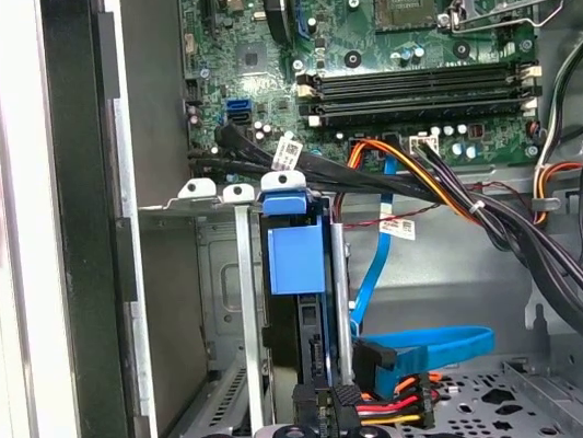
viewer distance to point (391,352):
16.9 cm
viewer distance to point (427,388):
17.5 cm
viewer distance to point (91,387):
15.8 cm
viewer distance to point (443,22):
30.2 cm
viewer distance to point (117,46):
16.4 cm
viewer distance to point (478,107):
28.9 cm
